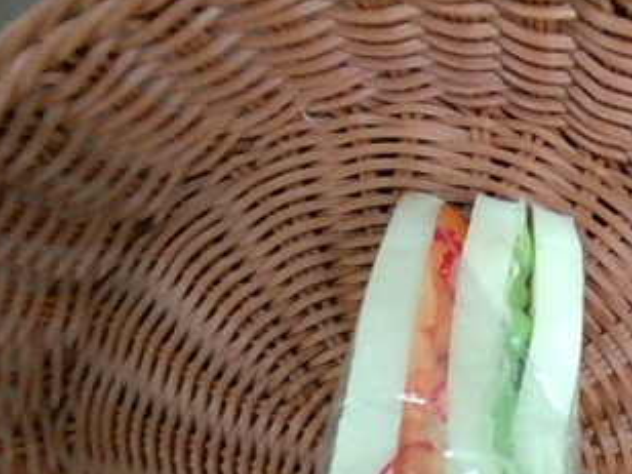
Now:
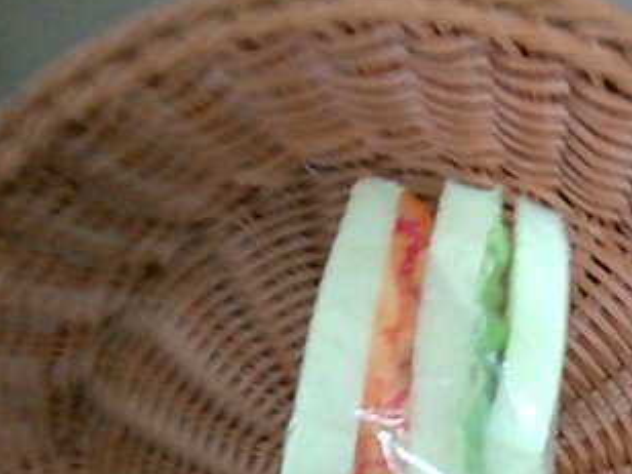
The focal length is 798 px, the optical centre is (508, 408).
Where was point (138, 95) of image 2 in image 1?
[130, 33]
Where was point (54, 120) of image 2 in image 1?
[43, 59]
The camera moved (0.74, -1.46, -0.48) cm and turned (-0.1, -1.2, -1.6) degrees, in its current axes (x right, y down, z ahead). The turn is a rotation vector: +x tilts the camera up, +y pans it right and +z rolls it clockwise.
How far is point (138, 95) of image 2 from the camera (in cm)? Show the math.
In image 1: (130, 33)
Lens distortion: small
With the camera's turn undone = (130, 33) rotated by (0.1, 1.2, 1.6) degrees = (160, 25)
Parallax in y = 25 - 95 = -70 px
Pixels from centre = 25 - 408 = -383 px
Depth = (focal length × move down - pixels from centre × move ahead) / parallax = (798 × (-1.46) - (-383) × (-0.48)) / (-70) = (-1165.08 - 183.84) / (-70) = -1348.92 / (-70) = 19.3 cm
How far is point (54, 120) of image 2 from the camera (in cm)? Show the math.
In image 1: (43, 59)
Lens distortion: small
With the camera's turn undone = (43, 59) rotated by (0.1, 1.2, 1.6) degrees = (75, 49)
Parallax in y = 49 - 120 = -71 px
Pixels from centre = 49 - 408 = -359 px
Depth = (focal length × move down - pixels from centre × move ahead) / parallax = (798 × (-1.46) - (-359) × (-0.48)) / (-71) = (-1165.08 - 172.32) / (-71) = -1337.4 / (-71) = 18.8 cm
